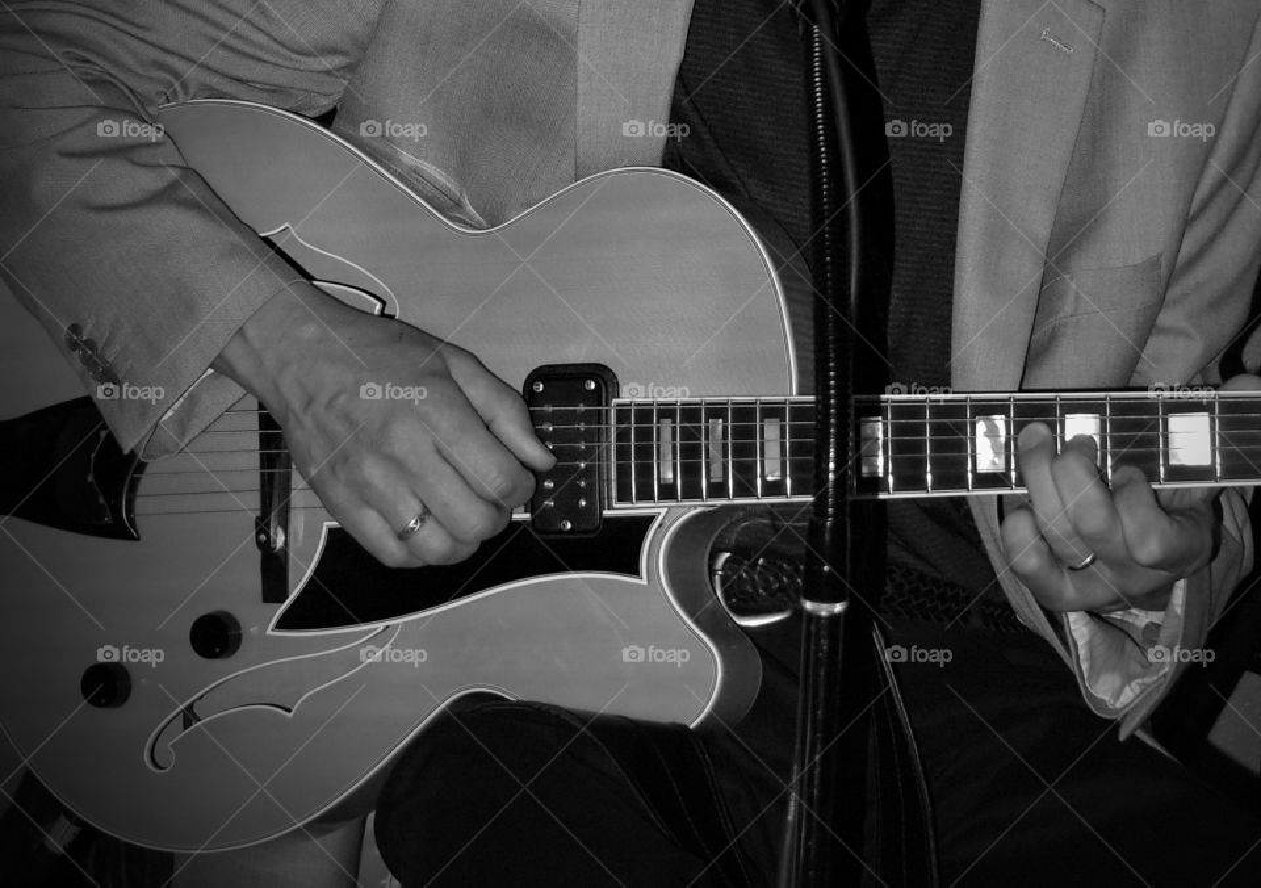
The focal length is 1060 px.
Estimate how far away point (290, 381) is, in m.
0.55
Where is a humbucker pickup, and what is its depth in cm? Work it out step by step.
Position in the image: (570, 444)
Edges: (568, 535), (573, 364)
Size in the image = √((573 − 568)² + (535 − 364)²) = 171 px
Actual size ≈ 9.0 cm
Depth = focal length × actual size ÷ size in the image = 1060 × 9.0 ÷ 171 = 55.8 cm
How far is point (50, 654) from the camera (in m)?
0.60
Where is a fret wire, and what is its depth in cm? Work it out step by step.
Position in the image: (758, 444)
Edges: (758, 398), (758, 498)
Size in the image = 498 − 398 = 100 px
Actual size ≈ 5.2 cm
Depth = focal length × actual size ÷ size in the image = 1060 × 5.2 ÷ 100 = 55.1 cm
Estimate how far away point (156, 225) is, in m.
0.55
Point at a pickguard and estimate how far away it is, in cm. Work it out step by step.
Position in the image: (438, 586)
Edges: (277, 618), (645, 536)
Size in the image = √((645 − 277)² + (618 − 536)²) = 377 px
Actual size ≈ 20.1 cm
Depth = focal length × actual size ÷ size in the image = 1060 × 20.1 ÷ 377 = 56.5 cm
